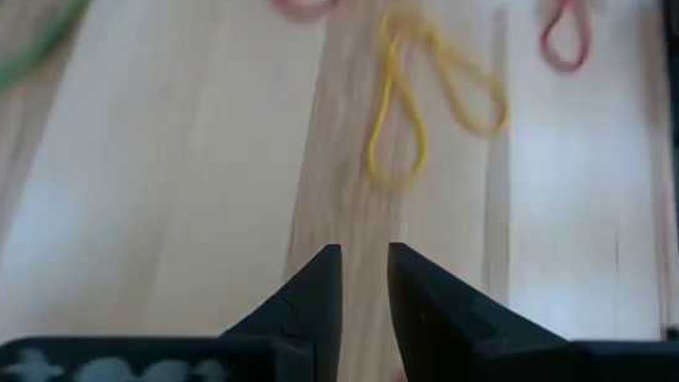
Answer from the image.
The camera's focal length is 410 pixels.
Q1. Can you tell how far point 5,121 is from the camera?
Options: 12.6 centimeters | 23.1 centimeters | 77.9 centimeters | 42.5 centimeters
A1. 12.6 centimeters

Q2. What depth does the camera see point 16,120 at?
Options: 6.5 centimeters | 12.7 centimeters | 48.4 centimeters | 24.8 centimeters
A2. 12.7 centimeters

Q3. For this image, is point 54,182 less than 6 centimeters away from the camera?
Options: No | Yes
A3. No

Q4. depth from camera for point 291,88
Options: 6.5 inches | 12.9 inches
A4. 6.5 inches

